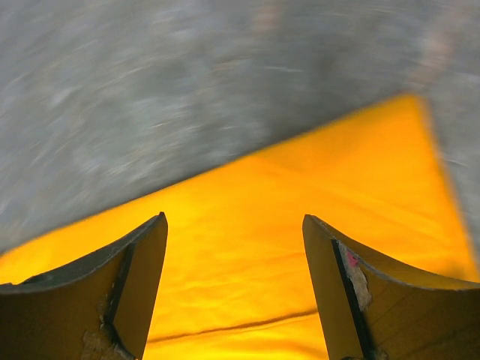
By how much should the gripper move forward to bring its tips level with the orange cloth @ (235, 299)? [cm] Leave out the unit.
0.9
